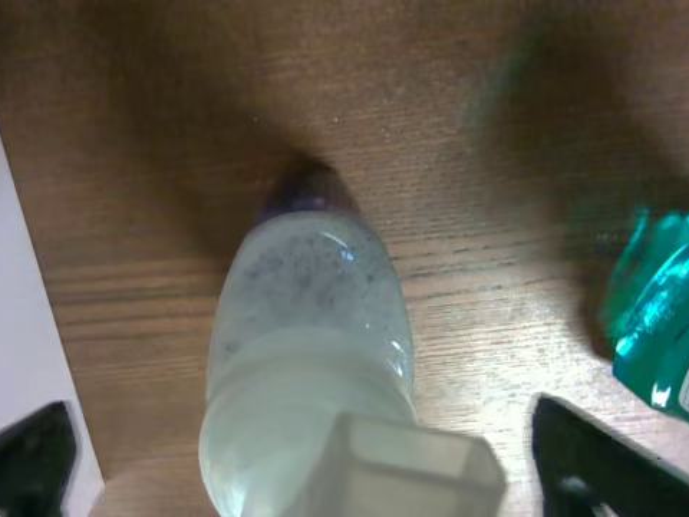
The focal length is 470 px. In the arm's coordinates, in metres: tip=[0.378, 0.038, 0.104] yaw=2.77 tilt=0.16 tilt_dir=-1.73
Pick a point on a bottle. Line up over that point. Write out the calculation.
Bottle: pixel (678, 300)
Where the gripper would land: (284, 428)
Error right in the image ≈ 0.149 m
Error up in the image ≈ -0.005 m (measured parallel to the ground, though from here the point appears above the landing spot)
Image right, in the arm's axes = (cos(yaw), sin(yaw)) = (cos(2.77), sin(2.77)) = (-0.932, 0.363)
Image up, in the arm's axes = (-sin(yaw), cos(yaw)) = (-0.363, -0.932)
Move = error right × image right + error up × image up = 0.149 × (-0.932, 0.363) + (-0.005) × (-0.363, -0.932) = (-0.137, 0.059) m
New position = tip + move = (0.378, 0.038) + (-0.137, 0.059) = (0.241, 0.097) m
Length of the move = √((-0.137)² + 0.059²) = 0.149 m
Lined up before moving (within 0.02 m)? 0.149 ≥ 0.02, so no
